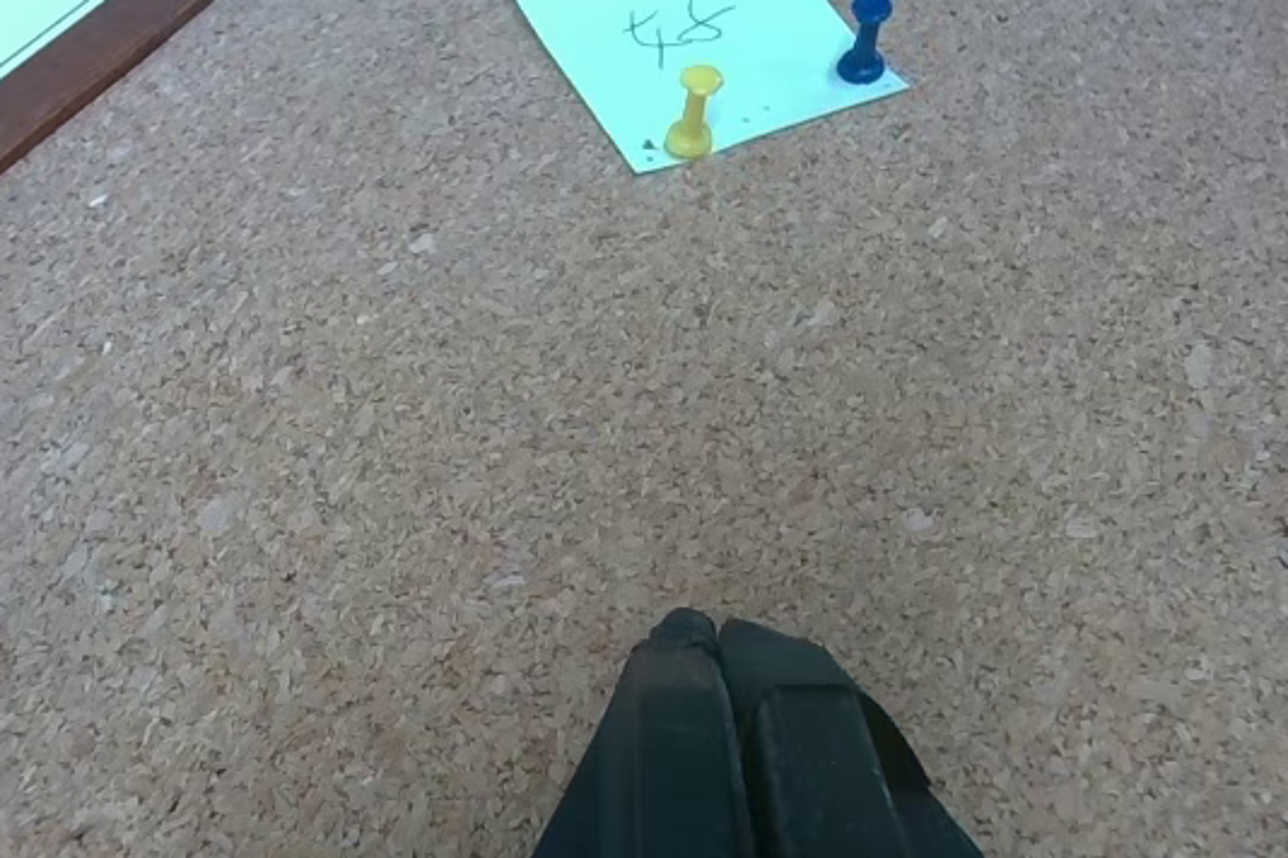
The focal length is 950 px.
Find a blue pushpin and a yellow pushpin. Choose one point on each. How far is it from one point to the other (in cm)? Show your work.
Blue pushpin: at (862, 39), depth: about 15.5 cm
Yellow pushpin: at (693, 116), depth: about 14.8 cm
Difference across the image: about 3.3 cm
Depth difference = 15.5 - 14.8 = 0.7 cm
Total distance = sqrt(difference across the image^2 + depth difference^2) = sqrt(3.3^2 + 0.7^2) = 3.4 cm
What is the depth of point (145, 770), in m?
0.104
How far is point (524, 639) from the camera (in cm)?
11.0
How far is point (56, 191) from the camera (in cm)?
15.7
